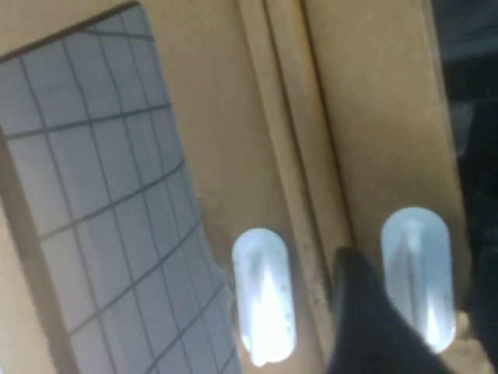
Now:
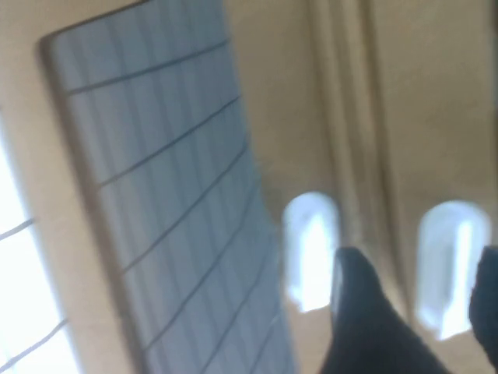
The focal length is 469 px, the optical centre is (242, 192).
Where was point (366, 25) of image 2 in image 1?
[309, 38]
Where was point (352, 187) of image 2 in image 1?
[304, 220]
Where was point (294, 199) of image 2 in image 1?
[242, 236]
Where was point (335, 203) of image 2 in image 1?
[288, 239]
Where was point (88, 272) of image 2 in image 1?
[26, 325]
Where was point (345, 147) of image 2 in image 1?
[294, 175]
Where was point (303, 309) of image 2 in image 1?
[256, 363]
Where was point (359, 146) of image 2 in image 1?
[309, 173]
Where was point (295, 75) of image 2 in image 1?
[236, 96]
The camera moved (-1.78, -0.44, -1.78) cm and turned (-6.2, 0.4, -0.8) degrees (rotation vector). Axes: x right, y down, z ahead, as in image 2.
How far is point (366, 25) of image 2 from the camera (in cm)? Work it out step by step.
Same point in image 1: (309, 38)
Lens distortion: small
With the camera's turn undone = (309, 38) rotated by (6.2, -0.4, 0.8) degrees = (311, -19)
Shift in x = 311 - 366 = -55 px
Pixels from centre = 311 - 242 = 69 px
Depth = (focal length * move right - pixels from centre * move ahead) / shift = (469 * (-1.78) - 69 * (-1.78)) / (-55) = (-834.82 - (-122.82)) / (-55) = -712 / (-55) = 12.9 cm
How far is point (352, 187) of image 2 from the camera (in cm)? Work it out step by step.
Same point in image 1: (304, 220)
Lens distortion: small
With the camera's turn undone = (304, 220) rotated by (6.2, -0.4, 0.8) degrees = (301, 170)
Shift in x = 301 - 352 = -51 px
Pixels from centre = 301 - 242 = 59 px
Depth = (focal length * move right - pixels from centre * move ahead) / shift = (469 * (-1.78) - 59 * (-1.78)) / (-51) = (-834.82 - (-105.02)) / (-51) = -729.8 / (-51) = 14.3 cm
